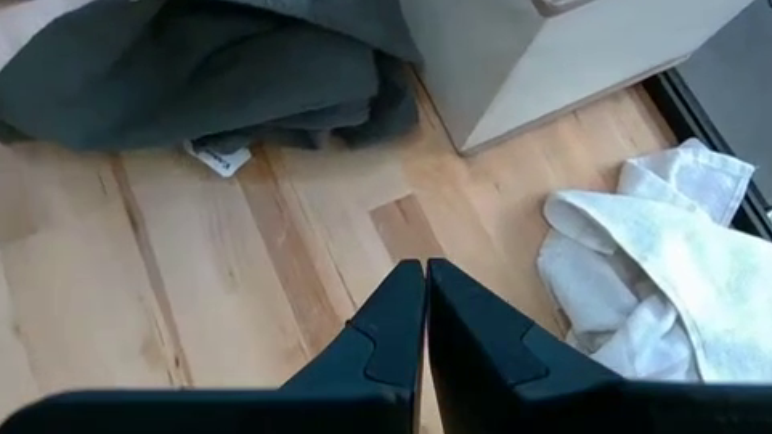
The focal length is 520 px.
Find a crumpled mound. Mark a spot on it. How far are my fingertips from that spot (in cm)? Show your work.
Where the fingertips would meet: pixel (429, 283), depth: about 10.9 cm
Crumpled mound: pixel (211, 49), depth: about 39.2 cm
Ahead = object depth - fingertip depth = 39.2 - 10.9 = 28.3 cm
Right of the fingertips: about -13.7 cm
Down from the fingertips: about -12.8 cm
Total distance = sqrt(ahead^2 + right^2 + down^2) = sqrt(28.3^2 + (-13.7)^2 + (-12.8)^2) = 33.9 cm
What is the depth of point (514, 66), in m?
0.321
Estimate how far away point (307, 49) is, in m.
0.384
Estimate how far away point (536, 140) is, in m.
0.488
